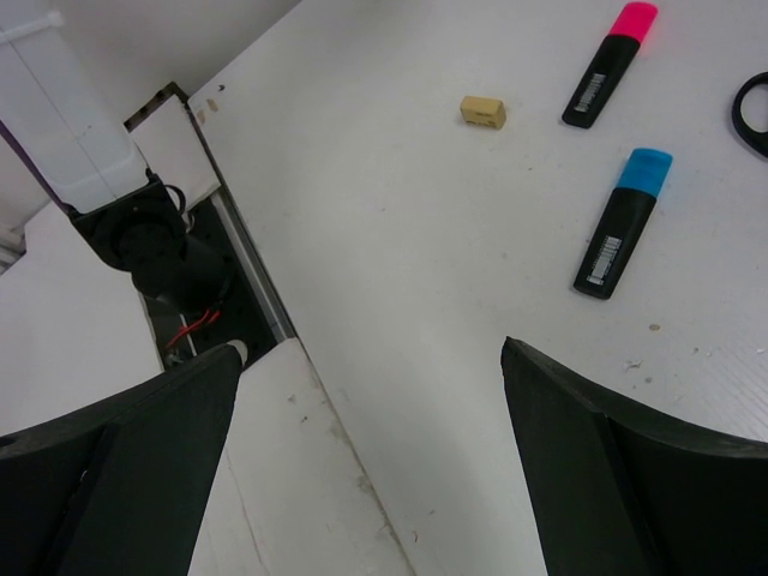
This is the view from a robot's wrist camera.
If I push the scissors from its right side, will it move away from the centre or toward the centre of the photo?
Toward the centre
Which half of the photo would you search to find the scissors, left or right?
Right
